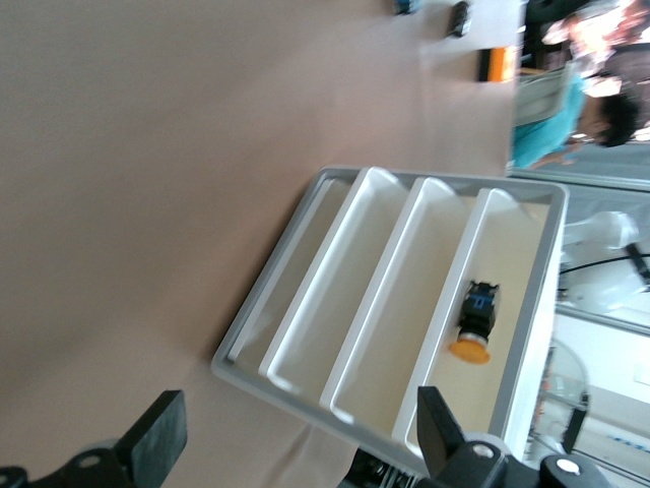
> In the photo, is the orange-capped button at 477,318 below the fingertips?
No
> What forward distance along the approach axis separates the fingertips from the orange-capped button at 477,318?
22.1 cm
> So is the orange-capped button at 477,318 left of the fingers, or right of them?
Right
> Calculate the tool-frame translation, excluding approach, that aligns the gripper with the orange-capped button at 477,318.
Right by 15.7 cm, then down by 2.6 cm
